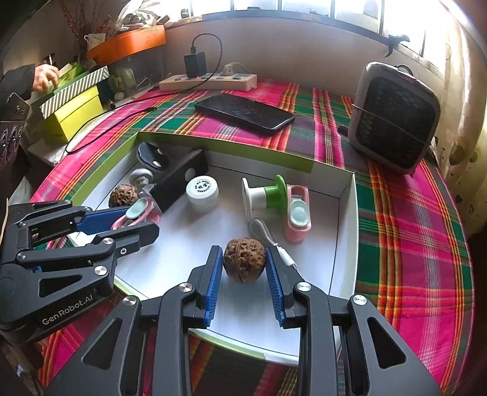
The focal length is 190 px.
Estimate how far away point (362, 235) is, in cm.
14.2
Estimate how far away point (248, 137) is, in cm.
23.0
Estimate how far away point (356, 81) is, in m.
0.346
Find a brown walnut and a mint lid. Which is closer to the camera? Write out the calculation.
Brown walnut: at (243, 260), depth ≈ 10.6 cm
Mint lid: at (137, 213), depth ≈ 13.3 cm
Comparison: 10.6 < 13.3
Closer: brown walnut
